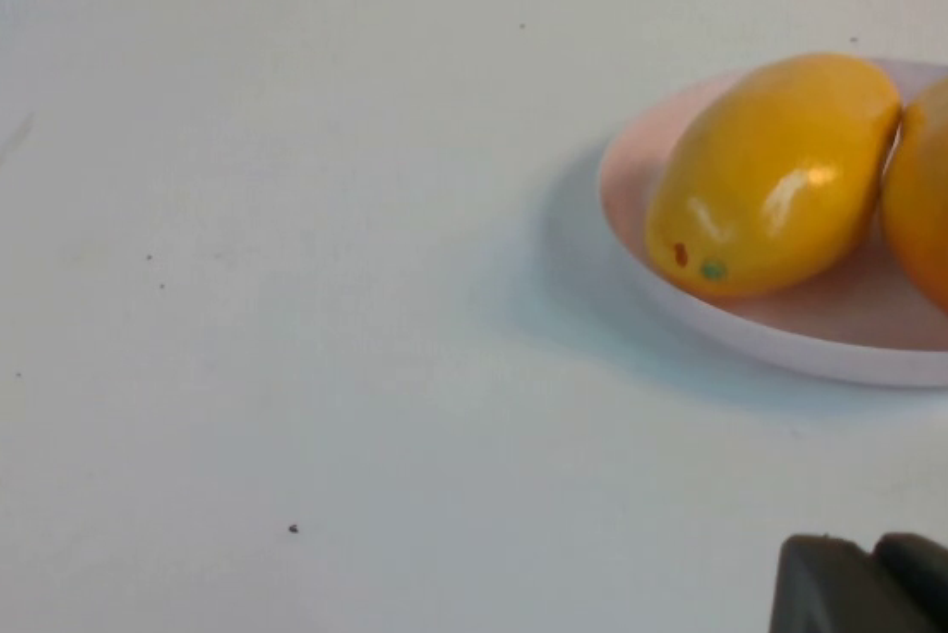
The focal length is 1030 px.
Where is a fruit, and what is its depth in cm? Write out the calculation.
Location: (763, 199)
Endpoints: (675, 148), (875, 203)
Span in pixels = sqrt((875 - 675)**2 + (203 - 148)**2) = 207 px
Physical span ~ 6.1 cm
Distance = focal length * physical span / span in pixels = 1030 * 6.1 / 207 = 30.4 cm
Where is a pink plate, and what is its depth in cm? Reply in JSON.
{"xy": [859, 325], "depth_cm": 32.0}
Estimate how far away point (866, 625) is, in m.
0.09
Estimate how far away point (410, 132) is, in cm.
45.2
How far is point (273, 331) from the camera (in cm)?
35.9
